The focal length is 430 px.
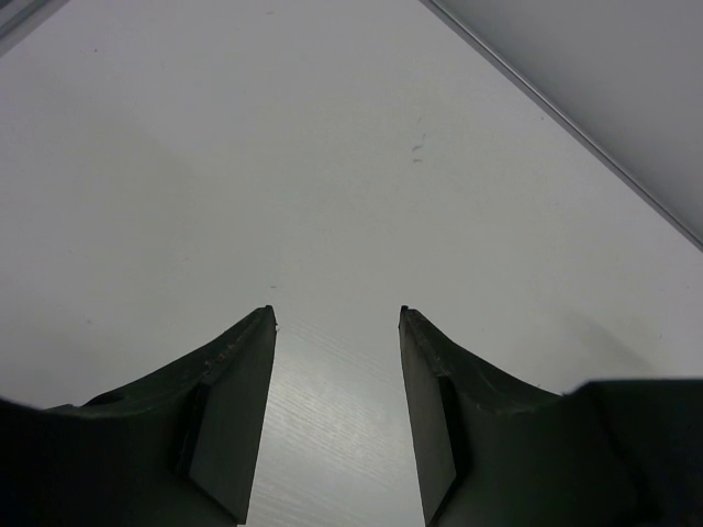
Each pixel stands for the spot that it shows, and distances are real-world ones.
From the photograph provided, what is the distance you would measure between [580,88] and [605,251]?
262 millimetres

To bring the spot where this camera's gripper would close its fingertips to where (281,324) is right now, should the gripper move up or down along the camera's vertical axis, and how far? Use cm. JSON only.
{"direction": "down", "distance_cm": 3.5}

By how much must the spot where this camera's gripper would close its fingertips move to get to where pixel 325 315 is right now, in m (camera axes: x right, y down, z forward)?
(-0.021, 0.029, 0.249)

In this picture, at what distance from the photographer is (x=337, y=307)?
406mm

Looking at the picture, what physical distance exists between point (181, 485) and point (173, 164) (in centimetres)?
35.0

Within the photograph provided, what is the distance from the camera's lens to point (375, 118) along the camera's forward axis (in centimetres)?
48.3

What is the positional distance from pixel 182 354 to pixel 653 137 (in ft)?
2.470

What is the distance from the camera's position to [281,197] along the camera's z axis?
0.409 metres

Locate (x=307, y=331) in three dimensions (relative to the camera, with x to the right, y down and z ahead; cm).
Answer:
(-4.4, 6.0, 38.8)

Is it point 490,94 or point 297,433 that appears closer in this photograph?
point 297,433

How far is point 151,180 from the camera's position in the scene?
0.362 metres

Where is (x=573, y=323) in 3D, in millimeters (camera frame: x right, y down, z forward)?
(275, 75, 539)

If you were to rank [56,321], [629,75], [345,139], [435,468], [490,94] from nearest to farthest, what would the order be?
[435,468] → [56,321] → [345,139] → [490,94] → [629,75]

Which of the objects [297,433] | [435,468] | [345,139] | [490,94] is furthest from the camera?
[490,94]

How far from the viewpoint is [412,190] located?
1.573 ft

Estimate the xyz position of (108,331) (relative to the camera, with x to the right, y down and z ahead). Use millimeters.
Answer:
(-186, 51, 322)

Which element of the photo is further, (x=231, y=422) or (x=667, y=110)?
(x=667, y=110)

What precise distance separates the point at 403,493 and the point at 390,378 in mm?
102

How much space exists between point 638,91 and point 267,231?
0.599 m

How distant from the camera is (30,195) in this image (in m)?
0.321

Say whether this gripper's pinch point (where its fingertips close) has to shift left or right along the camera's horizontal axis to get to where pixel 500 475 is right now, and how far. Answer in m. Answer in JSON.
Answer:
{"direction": "right", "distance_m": 0.026}

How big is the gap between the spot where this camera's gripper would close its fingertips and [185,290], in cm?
24.2

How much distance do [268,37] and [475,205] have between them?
0.296 metres

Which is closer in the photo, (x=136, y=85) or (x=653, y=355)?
(x=136, y=85)

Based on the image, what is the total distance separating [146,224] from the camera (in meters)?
0.352

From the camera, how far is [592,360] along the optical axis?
0.537 m

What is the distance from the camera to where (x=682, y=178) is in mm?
718
